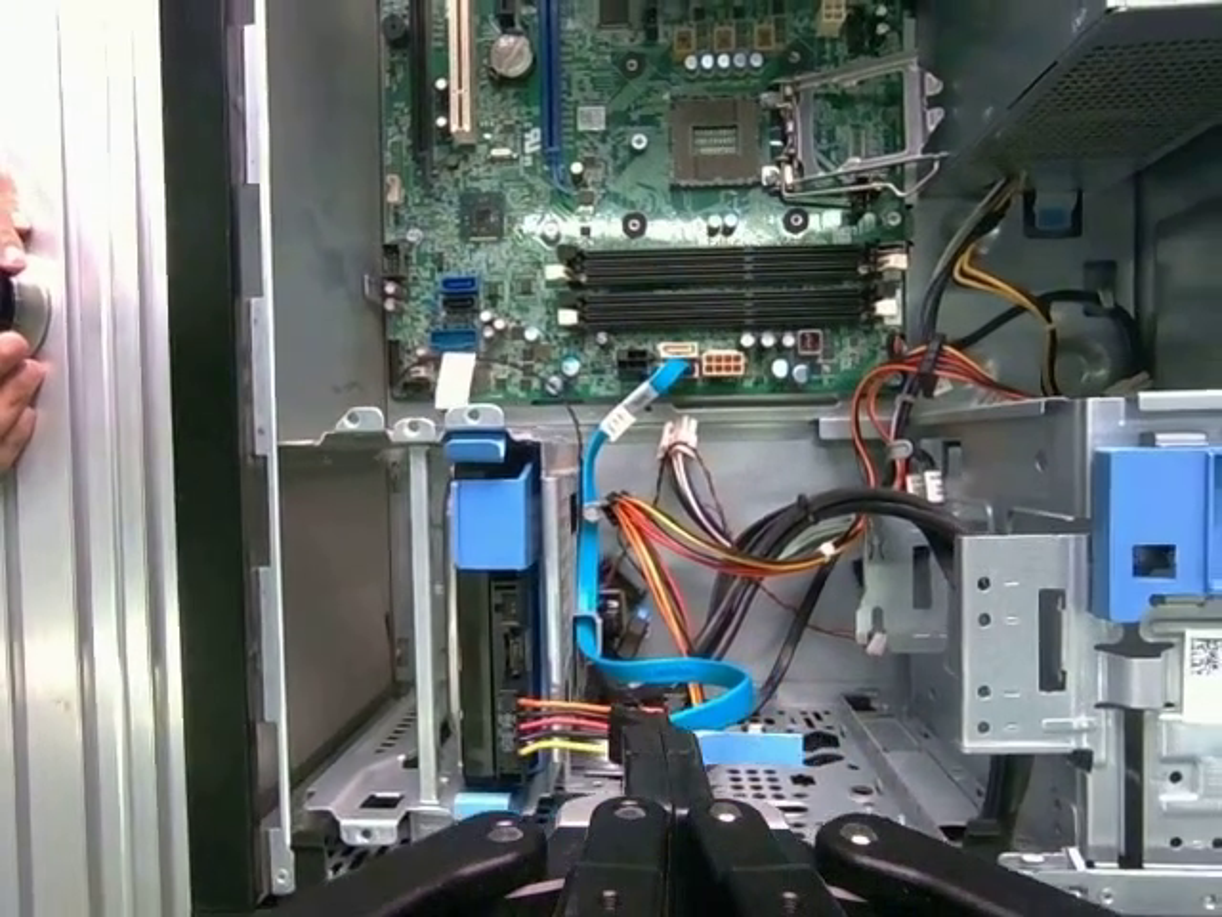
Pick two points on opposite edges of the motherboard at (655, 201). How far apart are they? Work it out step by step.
Physical size ≈ 24.2 cm
Edge pixels: (386, 201), (904, 201)
Size in the image = 904 − 386 = 518 px
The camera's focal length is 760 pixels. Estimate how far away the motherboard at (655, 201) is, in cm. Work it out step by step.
Depth = focal length × physical size / size in the image = 760 × 24.2 / 518 = 35.5 cm
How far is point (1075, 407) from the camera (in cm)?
20.9
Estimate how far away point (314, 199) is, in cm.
30.0
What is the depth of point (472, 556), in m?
0.22
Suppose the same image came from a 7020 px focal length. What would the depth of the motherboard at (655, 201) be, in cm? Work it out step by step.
Depth = focal length × physical size / size in the image = 7020 × 24.2 / 518 = 328.0 cm
